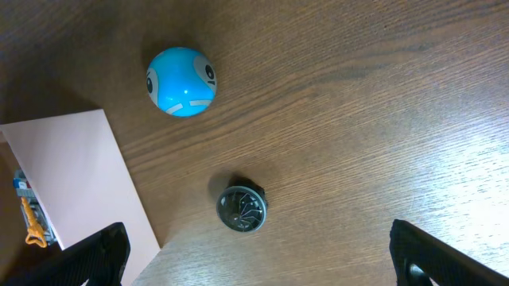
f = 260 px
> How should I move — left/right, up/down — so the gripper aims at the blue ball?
5.8cm left and 3.6cm up.
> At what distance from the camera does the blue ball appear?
Close to 20.6cm.
